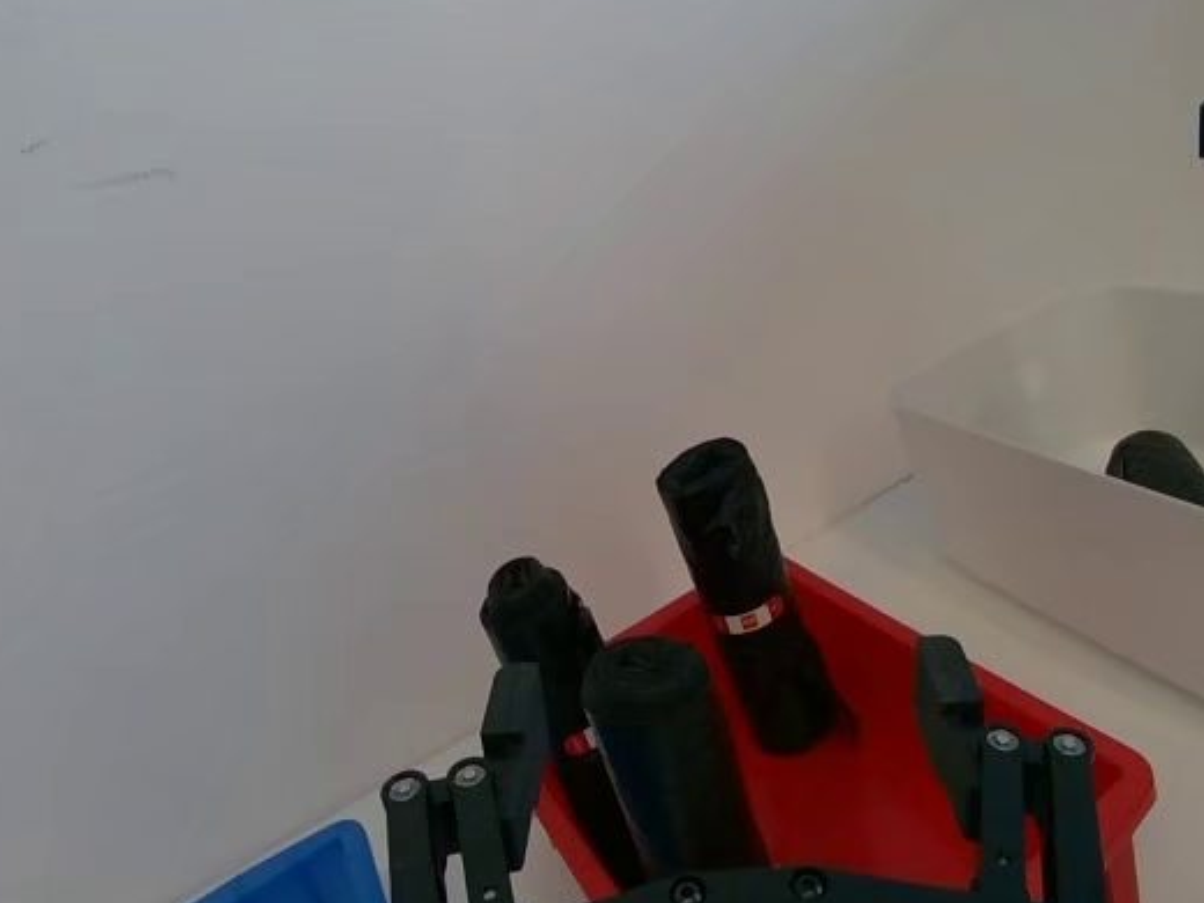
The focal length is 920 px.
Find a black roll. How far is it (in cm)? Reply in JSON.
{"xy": [649, 693], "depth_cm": 27.1}
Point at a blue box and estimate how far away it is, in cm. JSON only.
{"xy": [313, 897], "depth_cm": 38.7}
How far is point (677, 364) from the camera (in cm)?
56.4
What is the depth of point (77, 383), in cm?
41.5
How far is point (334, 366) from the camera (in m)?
0.468
